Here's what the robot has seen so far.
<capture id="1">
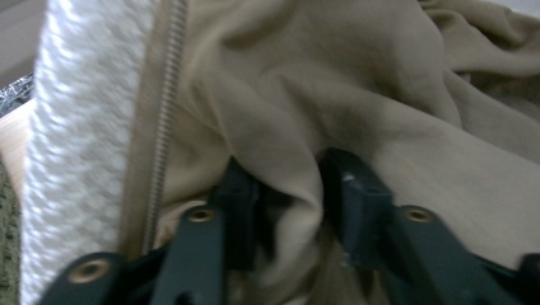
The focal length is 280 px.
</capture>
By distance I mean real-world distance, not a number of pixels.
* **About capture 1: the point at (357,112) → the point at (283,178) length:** 3.4 centimeters
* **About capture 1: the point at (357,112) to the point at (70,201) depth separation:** 2.8 centimeters
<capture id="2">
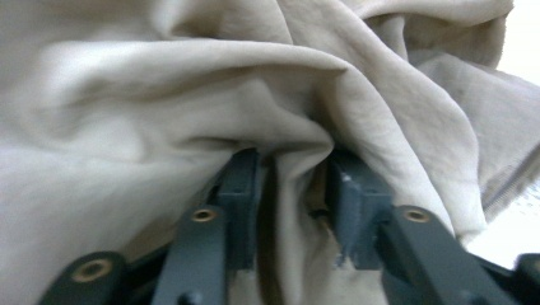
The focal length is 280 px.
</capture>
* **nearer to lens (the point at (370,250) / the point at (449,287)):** The point at (449,287)
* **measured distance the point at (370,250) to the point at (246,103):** 5.8 centimeters
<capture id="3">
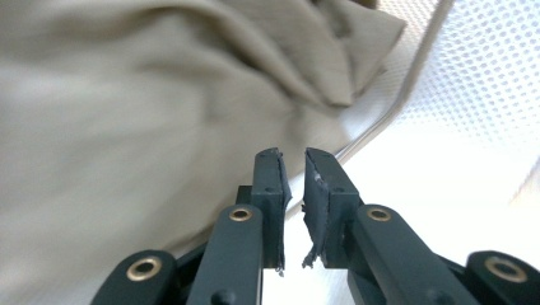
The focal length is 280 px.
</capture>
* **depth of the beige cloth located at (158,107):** 11.7 centimeters
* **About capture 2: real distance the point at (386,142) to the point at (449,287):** 4.8 centimeters
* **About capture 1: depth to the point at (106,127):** 6.2 centimeters
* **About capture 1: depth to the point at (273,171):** 8.2 centimeters
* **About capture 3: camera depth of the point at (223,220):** 6.6 centimeters
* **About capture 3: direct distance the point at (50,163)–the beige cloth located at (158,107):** 4.3 centimeters
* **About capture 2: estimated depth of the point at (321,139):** 9.6 centimeters
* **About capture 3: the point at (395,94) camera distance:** 18.8 centimeters
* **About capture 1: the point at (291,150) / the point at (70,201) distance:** 5.8 centimeters
